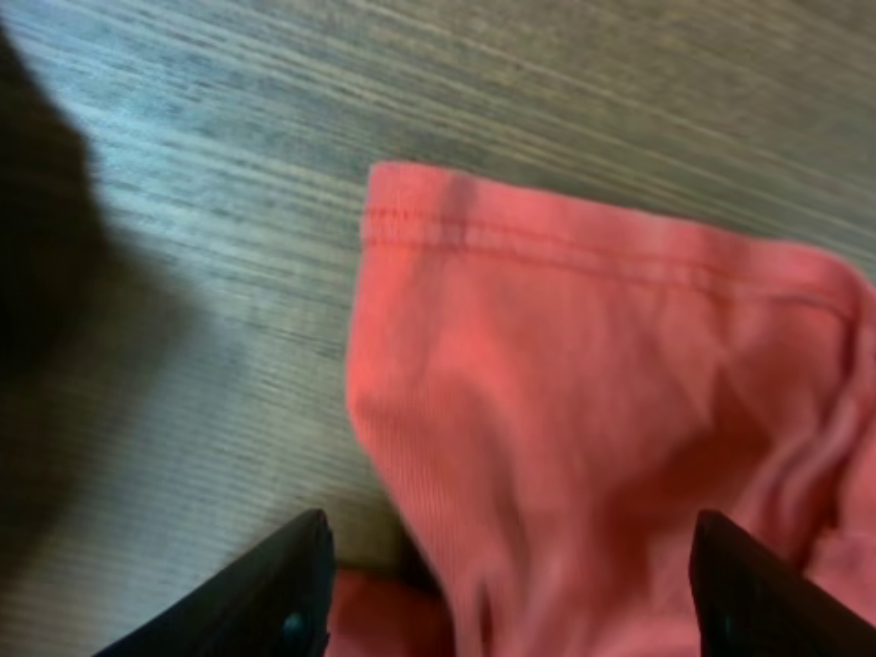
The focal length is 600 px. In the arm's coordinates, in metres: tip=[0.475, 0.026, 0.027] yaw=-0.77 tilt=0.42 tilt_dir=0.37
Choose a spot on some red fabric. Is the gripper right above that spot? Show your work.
Red fabric: at (632, 367)
Going straight down, the gripper lands at: (484, 472)
Offset right in the image ~ 0.034 m
Offset up in the image ~ 0.021 m
Image right, in the arm's axes = (cos(yaw), sin(yaw)) = (cos(-0.77), sin(-0.77)) = (0.718, -0.696)
Image up, in the arm's axes = (-sin(yaw), cos(yaw)) = (0.696, 0.718)
Move = offset right * image right + offset up * image up = 0.034 * (0.718, -0.696) + 0.021 * (0.696, 0.718) = (0.039, -0.009) m
New position = tip + move = (0.475, 0.026) + (0.039, -0.009) = (0.514, 0.017) m
Distance to move = sqrt(0.039**2 + (-0.009)**2) = 0.040 m
Lined up (within 0.02 m)? 0.040 >= 0.02, so no
